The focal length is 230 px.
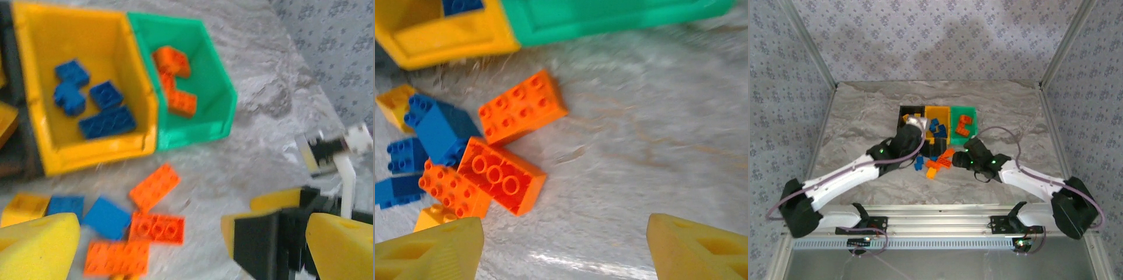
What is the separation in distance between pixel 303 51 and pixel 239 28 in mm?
269

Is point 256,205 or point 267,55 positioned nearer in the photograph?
point 256,205

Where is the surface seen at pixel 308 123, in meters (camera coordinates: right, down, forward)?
(0.259, -0.036, 0.494)

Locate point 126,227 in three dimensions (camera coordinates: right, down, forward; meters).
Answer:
(-0.070, 0.097, 0.253)

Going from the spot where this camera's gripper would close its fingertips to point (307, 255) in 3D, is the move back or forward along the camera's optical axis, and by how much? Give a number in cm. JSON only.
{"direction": "forward", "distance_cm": 7.5}

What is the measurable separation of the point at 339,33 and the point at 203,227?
611 millimetres

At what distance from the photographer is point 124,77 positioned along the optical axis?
1.018 feet

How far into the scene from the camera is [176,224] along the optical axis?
10.79 inches

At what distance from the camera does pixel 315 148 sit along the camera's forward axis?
18.6cm

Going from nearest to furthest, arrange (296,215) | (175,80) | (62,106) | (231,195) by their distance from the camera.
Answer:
1. (296,215)
2. (62,106)
3. (231,195)
4. (175,80)

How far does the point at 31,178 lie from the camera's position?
249 mm

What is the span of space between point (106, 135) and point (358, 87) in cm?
62.3

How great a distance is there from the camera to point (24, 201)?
0.226 m

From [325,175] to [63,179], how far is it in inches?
10.54

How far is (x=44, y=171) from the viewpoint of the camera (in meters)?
0.226

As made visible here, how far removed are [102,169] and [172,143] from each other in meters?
0.092

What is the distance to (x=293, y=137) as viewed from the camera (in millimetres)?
457

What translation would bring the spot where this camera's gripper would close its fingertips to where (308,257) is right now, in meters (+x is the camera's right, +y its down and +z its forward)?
(0.087, 0.052, 0.075)

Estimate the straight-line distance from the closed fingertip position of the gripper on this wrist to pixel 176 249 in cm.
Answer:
21.5

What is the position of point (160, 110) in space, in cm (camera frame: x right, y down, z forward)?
(-3.4, -3.4, 26.3)

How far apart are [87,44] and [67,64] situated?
0.040 metres

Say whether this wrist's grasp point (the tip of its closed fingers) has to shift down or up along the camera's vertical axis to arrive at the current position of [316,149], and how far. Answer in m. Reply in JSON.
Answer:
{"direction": "up", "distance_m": 0.027}

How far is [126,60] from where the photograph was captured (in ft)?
0.956

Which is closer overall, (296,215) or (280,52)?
(296,215)

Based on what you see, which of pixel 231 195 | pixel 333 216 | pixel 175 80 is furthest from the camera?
pixel 175 80

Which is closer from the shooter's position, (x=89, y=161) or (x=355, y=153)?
(x=355, y=153)

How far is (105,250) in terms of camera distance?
234 mm
